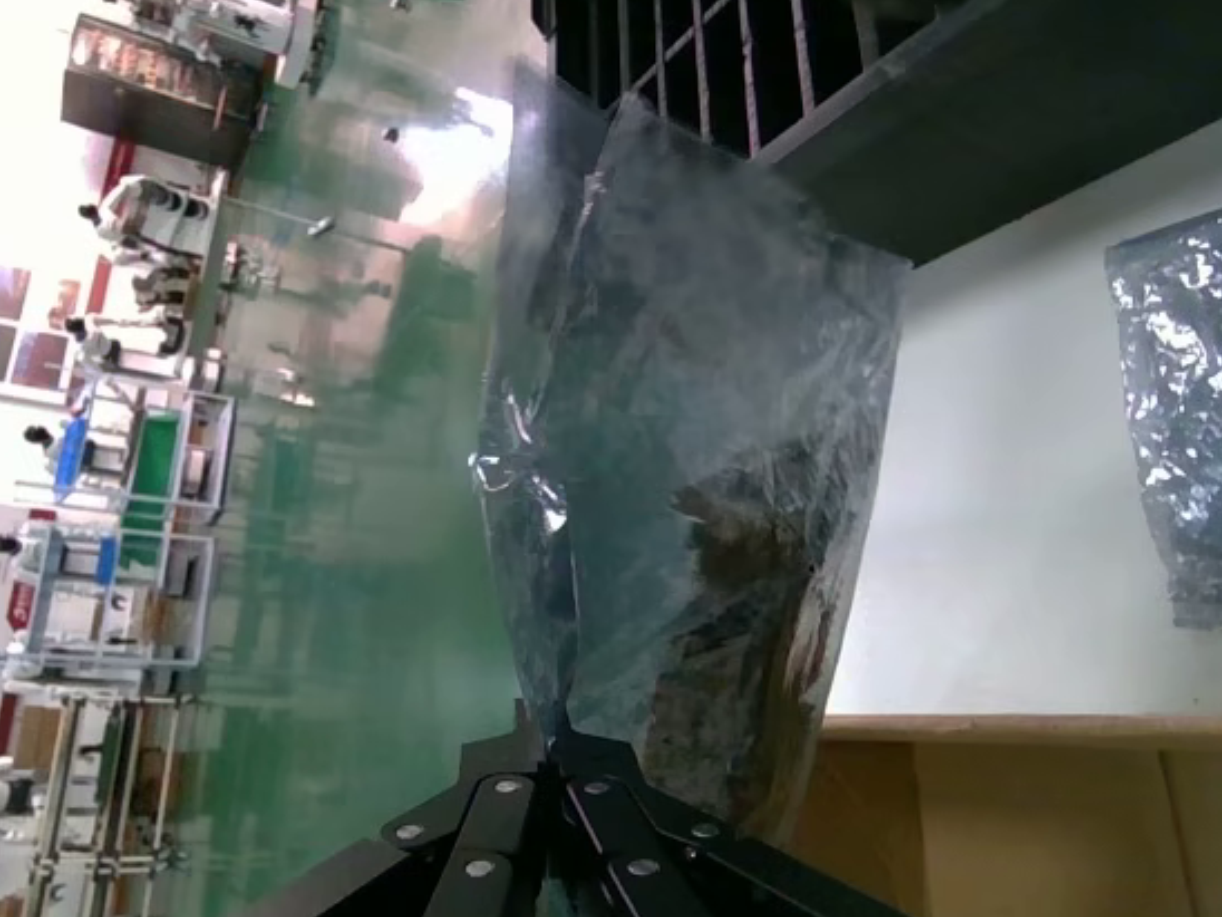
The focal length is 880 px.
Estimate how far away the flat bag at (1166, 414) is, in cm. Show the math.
Actual span ~ 14.4 cm
Edges: (1166, 228), (1166, 567)
Span in pixels = 567 - 228 = 339 px
Depth = focal length * actual span / span in pixels = 880 * 14.4 / 339 = 37.4 cm
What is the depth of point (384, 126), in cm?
456.5
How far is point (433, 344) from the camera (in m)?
3.428
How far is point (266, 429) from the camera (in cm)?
586.3
